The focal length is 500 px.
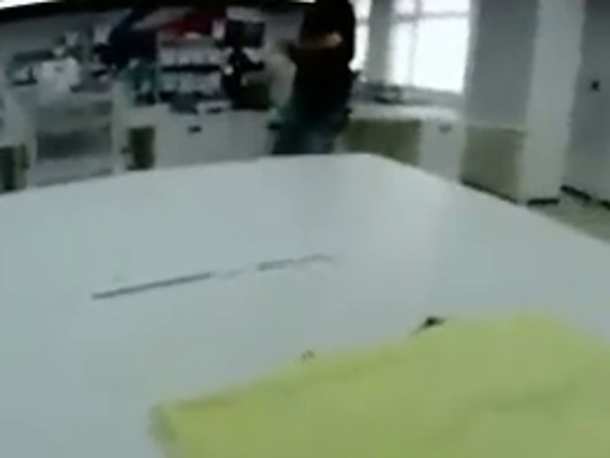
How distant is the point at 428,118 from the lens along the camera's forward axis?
3.037m

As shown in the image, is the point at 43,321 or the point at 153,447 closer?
the point at 153,447

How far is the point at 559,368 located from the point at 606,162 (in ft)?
16.457

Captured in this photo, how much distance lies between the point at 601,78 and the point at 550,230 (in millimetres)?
4753

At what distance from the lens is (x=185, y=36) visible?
5821 mm

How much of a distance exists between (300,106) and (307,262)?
1870 mm

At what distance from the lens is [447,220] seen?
0.738 m

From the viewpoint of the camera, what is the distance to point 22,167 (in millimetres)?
2038

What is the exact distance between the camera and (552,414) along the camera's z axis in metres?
0.293

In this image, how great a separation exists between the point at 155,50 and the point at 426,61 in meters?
3.240

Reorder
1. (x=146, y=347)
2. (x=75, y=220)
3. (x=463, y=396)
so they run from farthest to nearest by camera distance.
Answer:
(x=75, y=220) → (x=146, y=347) → (x=463, y=396)

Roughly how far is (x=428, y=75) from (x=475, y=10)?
987mm

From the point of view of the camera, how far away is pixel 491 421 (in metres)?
0.288

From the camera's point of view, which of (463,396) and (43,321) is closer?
(463,396)

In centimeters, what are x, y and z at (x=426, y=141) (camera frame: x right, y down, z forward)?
(73.9, -56.3, 301.0)

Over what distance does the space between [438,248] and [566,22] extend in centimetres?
455.0

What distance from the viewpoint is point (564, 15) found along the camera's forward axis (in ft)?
12.952

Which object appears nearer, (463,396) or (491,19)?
(463,396)

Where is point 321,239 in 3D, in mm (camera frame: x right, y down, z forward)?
(20, 13, 625)

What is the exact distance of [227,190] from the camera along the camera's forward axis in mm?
856

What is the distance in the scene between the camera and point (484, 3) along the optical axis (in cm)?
432.6

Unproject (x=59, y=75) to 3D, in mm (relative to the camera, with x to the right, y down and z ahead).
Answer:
(-3058, -2042, 5511)

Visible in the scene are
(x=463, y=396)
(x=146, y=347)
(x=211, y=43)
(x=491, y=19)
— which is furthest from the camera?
(x=211, y=43)
